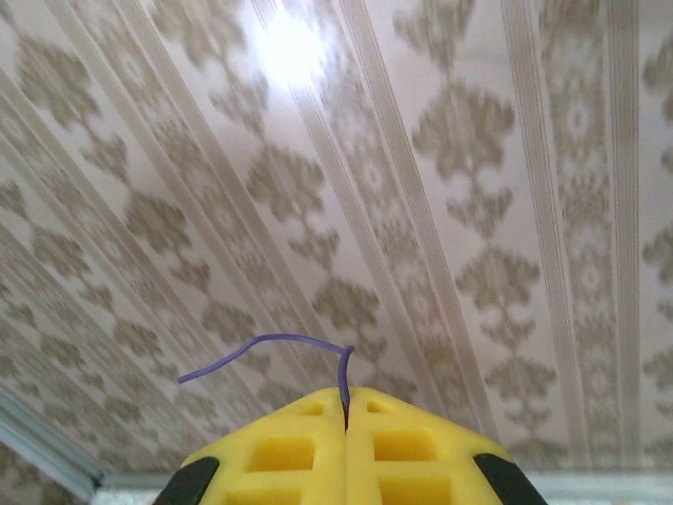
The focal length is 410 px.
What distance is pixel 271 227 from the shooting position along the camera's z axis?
14.31 inches

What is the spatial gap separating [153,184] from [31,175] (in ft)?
0.416

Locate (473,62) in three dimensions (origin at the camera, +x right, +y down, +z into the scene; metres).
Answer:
(0.084, -0.119, 0.256)

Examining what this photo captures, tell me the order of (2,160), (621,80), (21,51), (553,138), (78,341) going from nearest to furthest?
(621,80) → (553,138) → (21,51) → (2,160) → (78,341)

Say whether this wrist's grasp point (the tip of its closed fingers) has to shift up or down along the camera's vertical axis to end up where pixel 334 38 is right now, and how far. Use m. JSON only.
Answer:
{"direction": "up", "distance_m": 0.173}

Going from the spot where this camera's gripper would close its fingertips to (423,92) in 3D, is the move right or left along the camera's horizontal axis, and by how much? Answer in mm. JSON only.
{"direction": "right", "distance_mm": 54}

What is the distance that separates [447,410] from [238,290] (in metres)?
0.272

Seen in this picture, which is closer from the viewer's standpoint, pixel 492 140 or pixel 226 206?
pixel 492 140

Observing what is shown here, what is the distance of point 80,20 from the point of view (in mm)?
286

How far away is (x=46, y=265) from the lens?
1.490 ft

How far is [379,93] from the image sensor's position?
0.278 m

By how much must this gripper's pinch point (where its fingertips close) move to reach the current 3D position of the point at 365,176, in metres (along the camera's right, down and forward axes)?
(0.019, -0.094, 0.224)

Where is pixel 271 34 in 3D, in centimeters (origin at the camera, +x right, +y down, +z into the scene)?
(-4.5, -14.4, 26.9)

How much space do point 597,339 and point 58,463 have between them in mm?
861

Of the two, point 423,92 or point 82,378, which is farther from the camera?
point 82,378

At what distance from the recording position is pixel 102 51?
0.297 meters

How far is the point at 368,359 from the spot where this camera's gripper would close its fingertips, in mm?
360

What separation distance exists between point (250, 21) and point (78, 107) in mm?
168

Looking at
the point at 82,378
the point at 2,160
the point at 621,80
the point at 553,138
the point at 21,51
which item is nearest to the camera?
the point at 621,80

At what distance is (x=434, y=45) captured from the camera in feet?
0.836

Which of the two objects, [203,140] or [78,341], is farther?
[78,341]

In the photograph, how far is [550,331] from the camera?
1.221 ft

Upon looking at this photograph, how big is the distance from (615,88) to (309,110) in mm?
197

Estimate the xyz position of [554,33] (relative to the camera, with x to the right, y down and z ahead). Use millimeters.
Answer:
(127, -129, 239)

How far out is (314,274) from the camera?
1.264 feet

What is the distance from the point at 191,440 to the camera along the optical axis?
0.636 metres

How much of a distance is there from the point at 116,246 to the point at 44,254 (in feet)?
0.323
